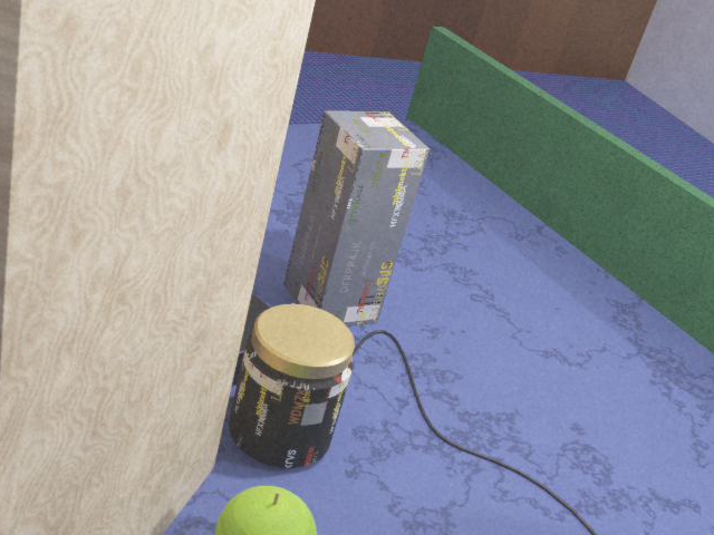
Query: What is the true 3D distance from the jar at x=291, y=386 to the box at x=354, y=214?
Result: approx. 202 millimetres
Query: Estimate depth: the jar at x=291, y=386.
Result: approx. 670 millimetres
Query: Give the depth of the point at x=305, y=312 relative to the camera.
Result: approx. 716 millimetres
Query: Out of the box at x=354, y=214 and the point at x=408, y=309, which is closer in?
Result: the box at x=354, y=214
